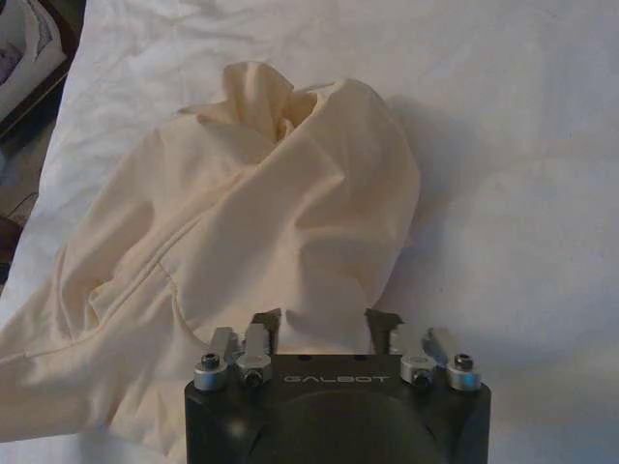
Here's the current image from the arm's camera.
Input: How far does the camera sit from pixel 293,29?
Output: Around 0.479 meters
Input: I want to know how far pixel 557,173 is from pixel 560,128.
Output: Around 0.034 meters
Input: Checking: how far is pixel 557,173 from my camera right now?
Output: Around 0.239 meters
